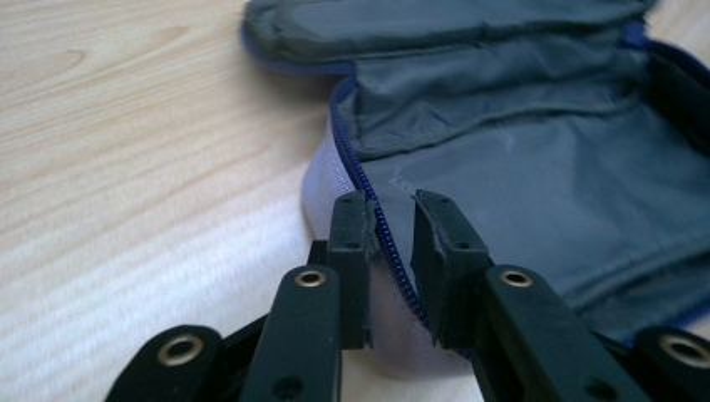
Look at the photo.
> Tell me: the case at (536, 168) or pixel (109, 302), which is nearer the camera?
Pixel (109, 302).
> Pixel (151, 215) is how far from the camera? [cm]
~13.9 centimetres.
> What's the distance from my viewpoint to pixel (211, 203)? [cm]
~14.5 centimetres.
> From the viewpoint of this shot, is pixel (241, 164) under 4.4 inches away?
No.
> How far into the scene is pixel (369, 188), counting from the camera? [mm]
~112 millimetres.
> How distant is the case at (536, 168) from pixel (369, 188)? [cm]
~10.5 centimetres.
